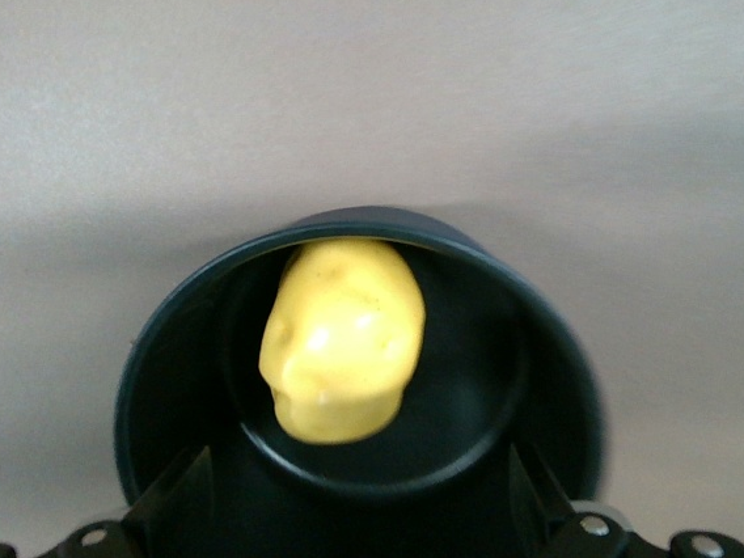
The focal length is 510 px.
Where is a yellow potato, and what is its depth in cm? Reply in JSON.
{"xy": [343, 334], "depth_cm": 18.6}
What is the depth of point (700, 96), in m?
0.226
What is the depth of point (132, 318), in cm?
25.4
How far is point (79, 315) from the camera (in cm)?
25.5
